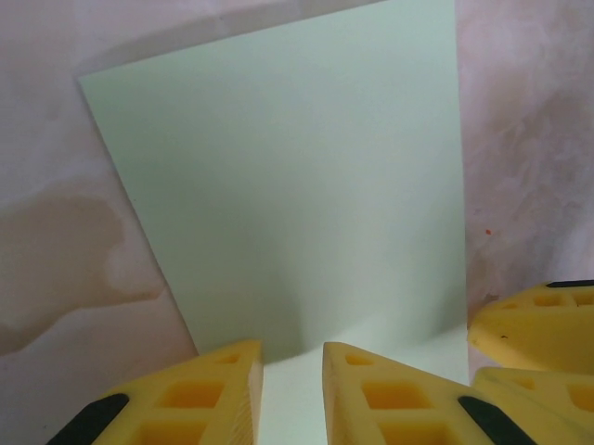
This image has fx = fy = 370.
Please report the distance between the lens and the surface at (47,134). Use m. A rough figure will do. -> Roughly 0.06 meters.
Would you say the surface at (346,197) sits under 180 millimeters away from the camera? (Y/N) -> Y.
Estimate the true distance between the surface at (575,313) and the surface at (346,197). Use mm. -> Roughly 89 millimeters.
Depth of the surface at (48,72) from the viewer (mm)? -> Roughly 61 millimeters.
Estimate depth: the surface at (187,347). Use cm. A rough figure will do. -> Roughly 9 centimeters.
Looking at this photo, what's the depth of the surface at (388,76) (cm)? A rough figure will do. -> Roughly 10 centimeters.
